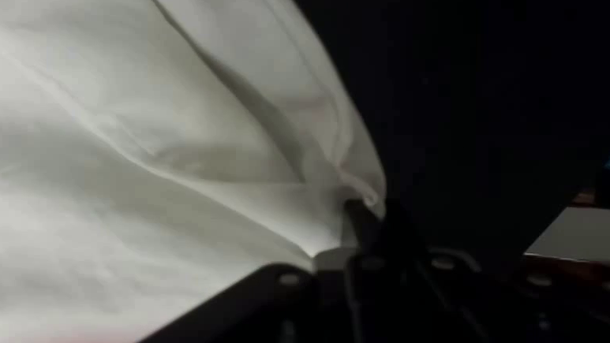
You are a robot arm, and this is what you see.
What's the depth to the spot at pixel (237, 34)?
182 millimetres from the camera.
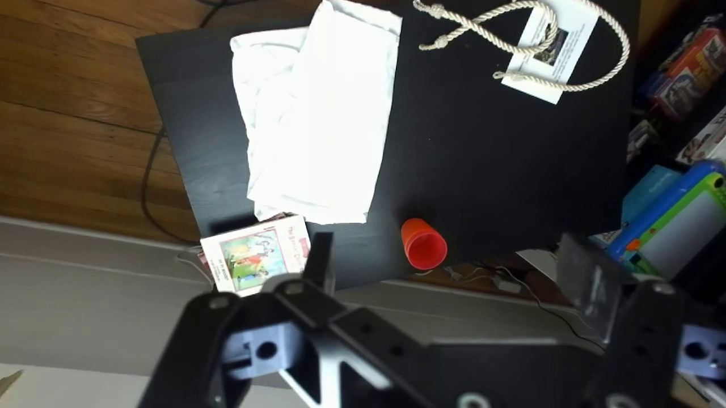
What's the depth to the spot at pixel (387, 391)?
78 millimetres from the camera.
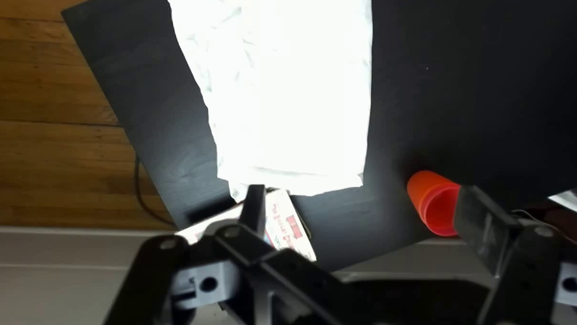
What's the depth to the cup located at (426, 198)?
520 millimetres from the camera.
